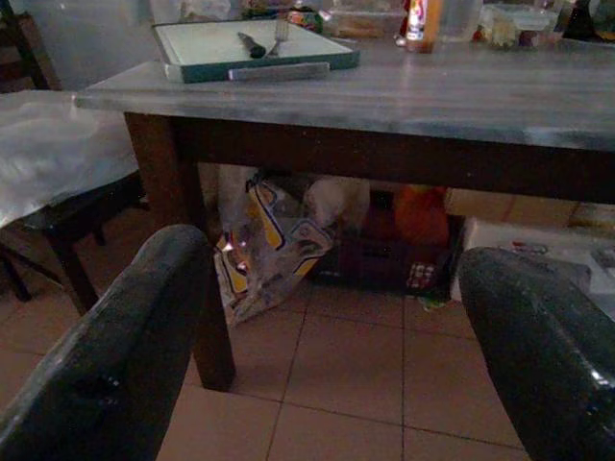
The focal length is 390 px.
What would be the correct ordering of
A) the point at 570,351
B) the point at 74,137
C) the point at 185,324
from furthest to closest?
1. the point at 74,137
2. the point at 185,324
3. the point at 570,351

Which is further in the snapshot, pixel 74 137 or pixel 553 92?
pixel 74 137

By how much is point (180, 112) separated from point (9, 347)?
2.997 feet

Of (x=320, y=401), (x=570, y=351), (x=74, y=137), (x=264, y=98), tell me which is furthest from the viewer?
(x=320, y=401)

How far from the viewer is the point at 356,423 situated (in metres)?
0.85

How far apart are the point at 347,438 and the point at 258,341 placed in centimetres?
32.1

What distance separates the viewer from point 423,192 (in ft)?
3.33

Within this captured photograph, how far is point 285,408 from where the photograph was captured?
0.87 meters

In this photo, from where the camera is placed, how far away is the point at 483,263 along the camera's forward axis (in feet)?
0.31

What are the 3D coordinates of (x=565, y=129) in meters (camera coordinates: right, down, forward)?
(0.252, -0.099, 0.386)

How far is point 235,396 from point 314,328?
0.864 ft

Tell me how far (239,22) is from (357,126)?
1.572ft

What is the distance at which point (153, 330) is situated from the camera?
6.6 centimetres

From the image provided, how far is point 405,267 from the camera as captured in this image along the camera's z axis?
1.10 metres

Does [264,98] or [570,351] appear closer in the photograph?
[570,351]

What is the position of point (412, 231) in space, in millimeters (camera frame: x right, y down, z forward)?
(269, 8, 1046)

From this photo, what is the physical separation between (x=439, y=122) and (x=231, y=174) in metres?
0.74

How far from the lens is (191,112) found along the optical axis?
0.44m

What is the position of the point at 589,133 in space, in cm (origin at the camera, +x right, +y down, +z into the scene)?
(27.3, -9.5, 38.3)

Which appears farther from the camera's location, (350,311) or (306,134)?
(350,311)

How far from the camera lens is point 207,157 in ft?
1.73

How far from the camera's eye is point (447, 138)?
17.33 inches
